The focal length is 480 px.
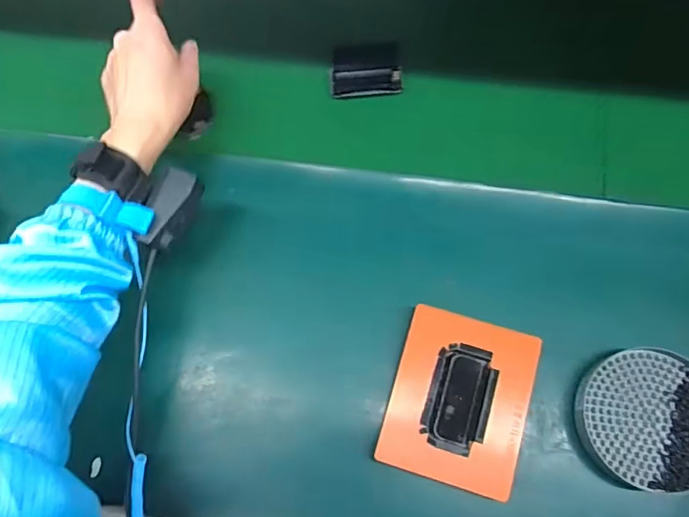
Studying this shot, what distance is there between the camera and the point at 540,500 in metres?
0.370

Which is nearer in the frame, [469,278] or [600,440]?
[600,440]

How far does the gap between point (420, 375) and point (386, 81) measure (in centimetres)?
31.3

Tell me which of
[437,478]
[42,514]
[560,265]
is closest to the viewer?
[42,514]

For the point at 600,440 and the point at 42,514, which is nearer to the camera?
the point at 42,514

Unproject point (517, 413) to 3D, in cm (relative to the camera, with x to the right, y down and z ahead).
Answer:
(14.1, 12.7, 38.5)

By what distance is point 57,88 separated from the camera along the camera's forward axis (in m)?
0.994

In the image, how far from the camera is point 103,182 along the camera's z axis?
379 mm

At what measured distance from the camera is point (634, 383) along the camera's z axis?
1.309 ft

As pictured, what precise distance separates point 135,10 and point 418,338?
14.70 inches

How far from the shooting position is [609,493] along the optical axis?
1.218 feet

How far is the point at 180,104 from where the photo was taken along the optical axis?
1.455 ft

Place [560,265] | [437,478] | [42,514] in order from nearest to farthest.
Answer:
[42,514], [437,478], [560,265]

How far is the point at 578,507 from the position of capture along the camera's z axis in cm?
37.0

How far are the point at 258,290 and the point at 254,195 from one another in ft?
0.304

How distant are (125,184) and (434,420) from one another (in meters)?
0.318

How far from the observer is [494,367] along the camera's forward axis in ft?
1.319

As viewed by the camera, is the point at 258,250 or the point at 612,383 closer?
the point at 612,383

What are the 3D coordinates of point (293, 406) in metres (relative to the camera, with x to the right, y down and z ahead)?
(-0.045, 0.131, 0.414)

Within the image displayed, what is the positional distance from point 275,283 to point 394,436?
180mm

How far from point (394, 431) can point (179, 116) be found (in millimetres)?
332

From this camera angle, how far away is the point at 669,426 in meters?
0.384

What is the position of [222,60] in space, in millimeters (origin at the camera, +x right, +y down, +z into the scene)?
(-196, -314, 806)
